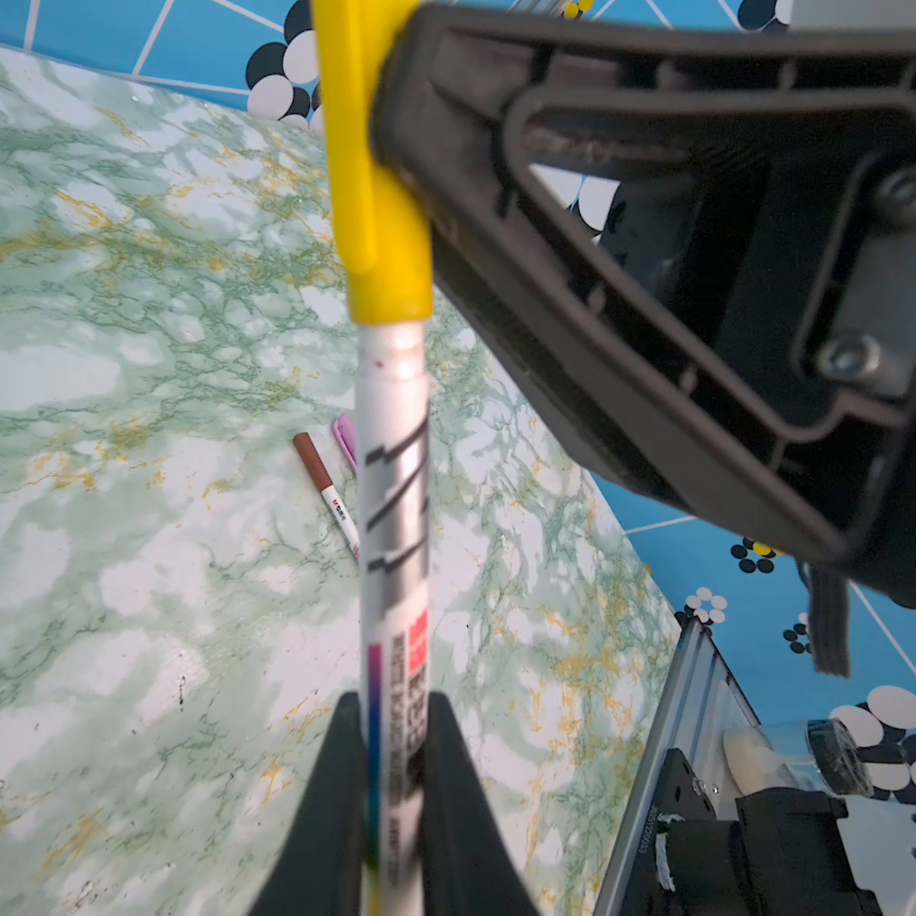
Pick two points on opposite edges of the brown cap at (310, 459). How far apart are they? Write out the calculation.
Real span ≈ 4.2 cm
Endpoints: (298, 434), (325, 488)
Span in pixels = √((325 − 298)² + (488 − 434)²) = 60 px
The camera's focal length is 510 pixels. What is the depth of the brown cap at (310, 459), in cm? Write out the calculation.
Distance = focal length × real span / span in pixels = 510 × 4.2 / 60 = 35.7 cm
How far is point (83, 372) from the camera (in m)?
0.30
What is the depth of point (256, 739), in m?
0.27
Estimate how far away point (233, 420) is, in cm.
34.8
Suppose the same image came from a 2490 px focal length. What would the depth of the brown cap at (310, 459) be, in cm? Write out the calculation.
Distance = focal length × real span / span in pixels = 2490 × 4.2 / 60 = 174.3 cm
